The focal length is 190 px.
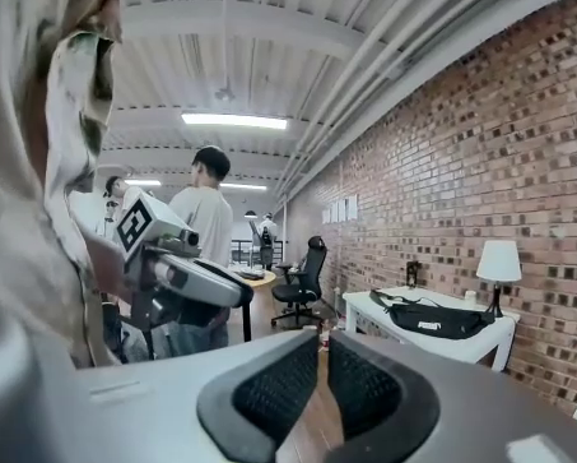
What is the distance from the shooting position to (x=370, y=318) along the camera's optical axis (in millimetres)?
831

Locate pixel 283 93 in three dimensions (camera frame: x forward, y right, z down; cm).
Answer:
(227.2, -12.3, -181.4)

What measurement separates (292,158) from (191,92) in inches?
76.56

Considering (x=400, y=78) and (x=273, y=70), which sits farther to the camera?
(x=273, y=70)

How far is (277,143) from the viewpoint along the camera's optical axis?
12.368ft

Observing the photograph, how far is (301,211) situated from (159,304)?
14.948ft

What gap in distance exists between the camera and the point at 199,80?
2037 millimetres

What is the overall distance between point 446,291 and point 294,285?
176.8 centimetres

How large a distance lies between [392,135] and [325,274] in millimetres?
2215

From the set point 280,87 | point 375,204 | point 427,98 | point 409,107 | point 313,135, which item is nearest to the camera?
point 427,98

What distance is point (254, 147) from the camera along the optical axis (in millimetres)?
3998

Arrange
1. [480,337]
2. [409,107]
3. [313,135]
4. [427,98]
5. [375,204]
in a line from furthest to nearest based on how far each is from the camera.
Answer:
[313,135]
[375,204]
[409,107]
[427,98]
[480,337]

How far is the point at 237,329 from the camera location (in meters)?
2.13

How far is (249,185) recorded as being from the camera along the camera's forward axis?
480.3cm

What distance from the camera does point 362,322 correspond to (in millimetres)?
1078

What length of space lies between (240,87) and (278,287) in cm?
261.0

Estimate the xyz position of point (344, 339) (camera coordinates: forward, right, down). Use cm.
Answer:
(9.1, 2.8, 5.8)

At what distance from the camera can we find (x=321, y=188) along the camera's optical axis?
3348 millimetres

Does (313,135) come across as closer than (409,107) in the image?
No

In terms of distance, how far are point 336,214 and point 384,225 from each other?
1.07 meters

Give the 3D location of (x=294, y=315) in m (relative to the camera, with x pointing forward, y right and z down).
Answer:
(2.327, 0.060, 1.066)

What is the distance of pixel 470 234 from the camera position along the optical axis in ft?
2.61
